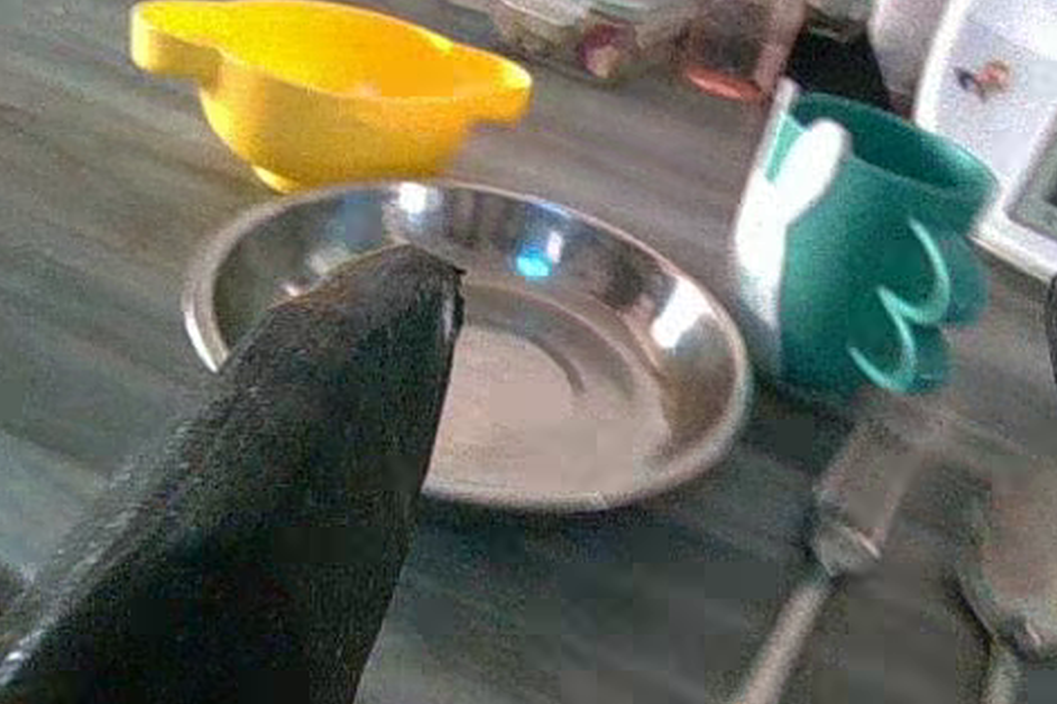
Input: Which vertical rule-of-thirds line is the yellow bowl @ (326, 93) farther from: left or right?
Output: right
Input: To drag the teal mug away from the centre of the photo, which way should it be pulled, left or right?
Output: right
